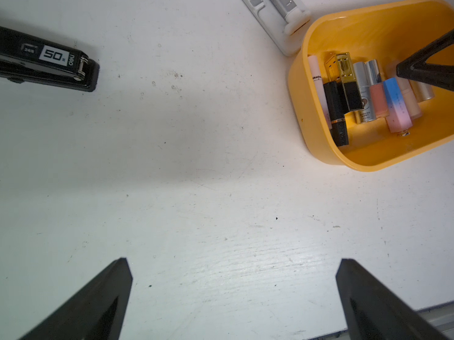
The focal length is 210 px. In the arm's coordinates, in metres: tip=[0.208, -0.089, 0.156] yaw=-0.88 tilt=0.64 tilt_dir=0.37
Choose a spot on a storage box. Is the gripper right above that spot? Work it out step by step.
Storage box: pixel (384, 32)
Where the gripper would land: (212, 218)
Offset right in the picture: about 0.232 m
Offset up in the picture: about 0.231 m
Picture right, in the arm's axes = (cos(yaw), sin(yaw)) = (cos(-0.88), sin(-0.88)) = (0.637, -0.771)
Picture up, in the arm's axes = (-sin(yaw), cos(yaw)) = (0.771, 0.637)
Move = offset right * picture right + offset up * picture up = 0.232 * (0.637, -0.771) + 0.231 * (0.771, 0.637) = (0.326, -0.032) m
Target = tip + move = (0.208, -0.089) + (0.326, -0.032) = (0.534, -0.121) m
Length of the move = sqrt(0.326^2 + (-0.032)^2) = 0.328 m
Lined up (within 0.02 m)? 0.328 >= 0.02, so no
